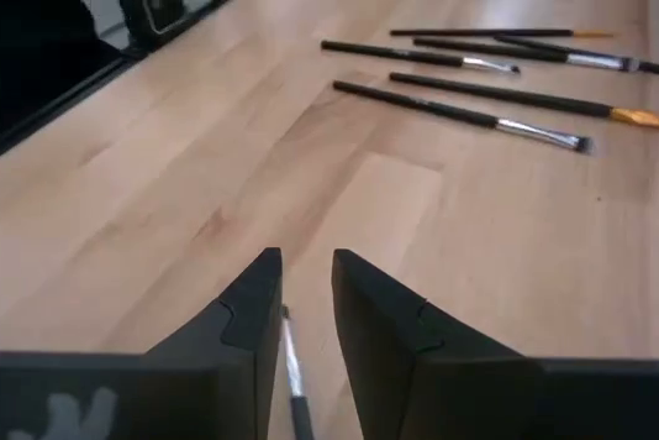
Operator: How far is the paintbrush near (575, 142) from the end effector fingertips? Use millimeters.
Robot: 205 millimeters
